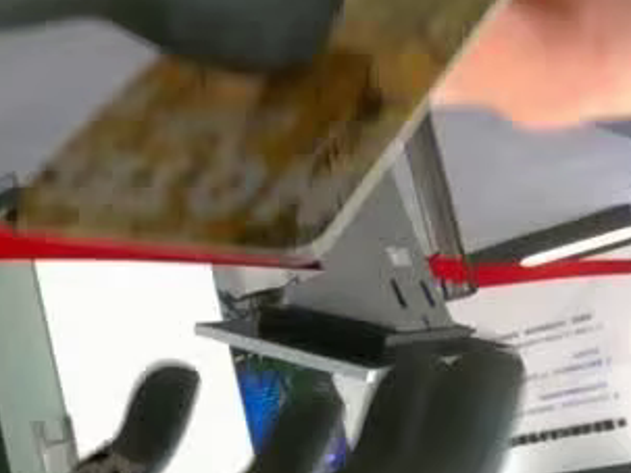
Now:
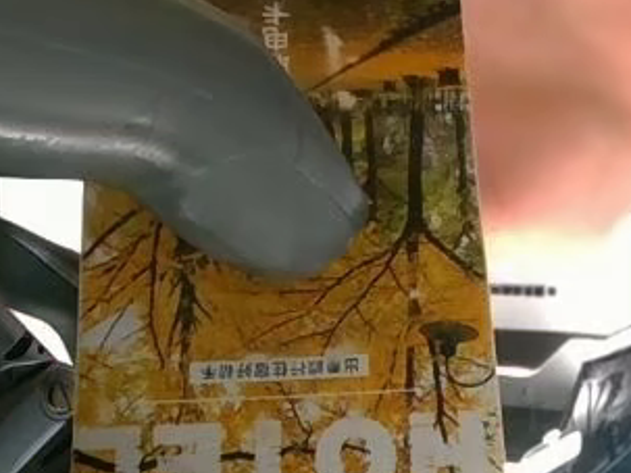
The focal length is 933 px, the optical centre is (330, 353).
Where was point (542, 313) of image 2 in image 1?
[618, 445]
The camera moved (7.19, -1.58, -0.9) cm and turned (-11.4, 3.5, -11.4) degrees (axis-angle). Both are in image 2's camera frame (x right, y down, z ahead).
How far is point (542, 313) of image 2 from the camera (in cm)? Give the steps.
Match in image 1: (618, 445)
Lens distortion: small
With the camera's turn undone = (618, 445) rotated by (11.4, -3.5, 11.4) degrees = (550, 308)
Disparity in x = 550 − 542 = 8 px, too small to triangulate
Depth by eye ≈ 934.8 cm
